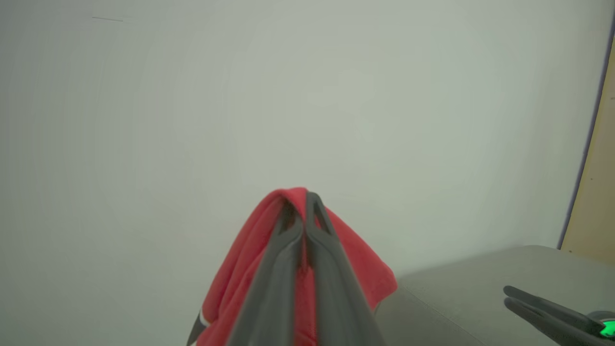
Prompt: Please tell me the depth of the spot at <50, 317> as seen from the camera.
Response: 37.9 cm

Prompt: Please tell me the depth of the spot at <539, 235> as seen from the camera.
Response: 115.0 cm

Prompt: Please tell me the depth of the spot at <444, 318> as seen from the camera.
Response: 53.2 cm

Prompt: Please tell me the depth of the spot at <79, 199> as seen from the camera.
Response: 38.2 cm

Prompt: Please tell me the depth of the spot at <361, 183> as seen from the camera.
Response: 62.7 cm

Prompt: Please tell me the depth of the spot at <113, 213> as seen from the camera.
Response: 40.6 cm

